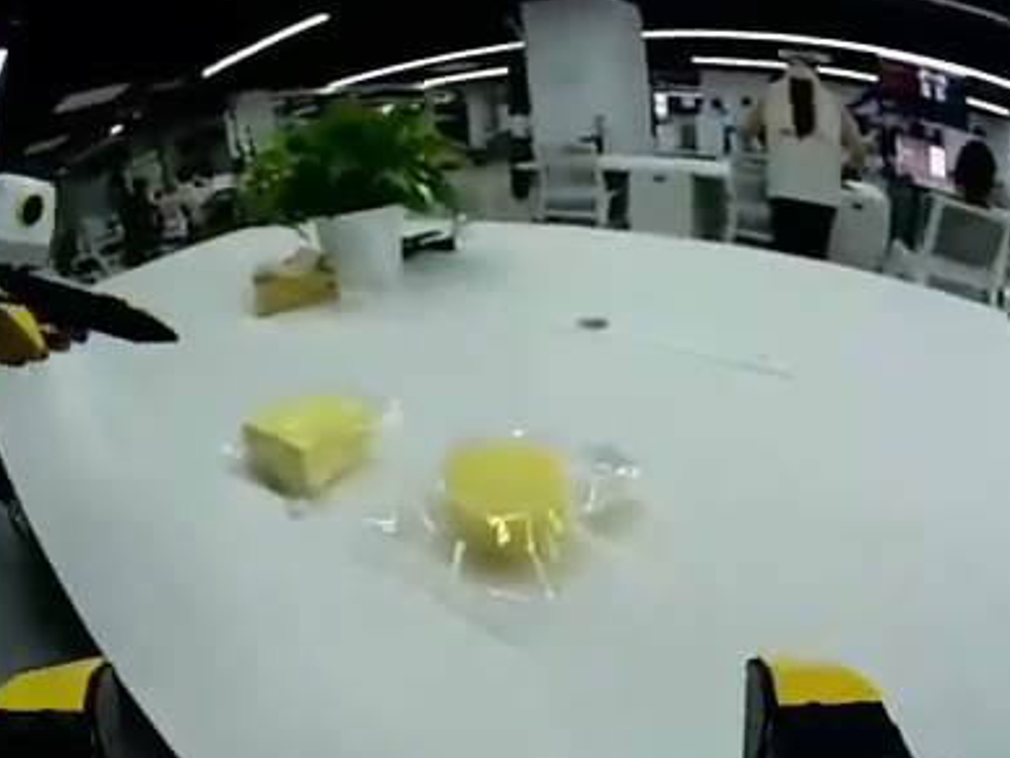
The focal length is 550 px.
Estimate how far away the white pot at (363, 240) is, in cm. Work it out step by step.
Actual size ≈ 12.0 cm
Edge pixels: (326, 259), (398, 245)
Apparent size = sqrt((398 - 326)^2 + (259 - 245)^2) = 73 px
Depth = focal length * actual size / apparent size = 550 * 12.0 / 73 = 90.4 cm
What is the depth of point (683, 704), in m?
0.215
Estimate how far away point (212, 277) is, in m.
1.218
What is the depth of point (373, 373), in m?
0.579
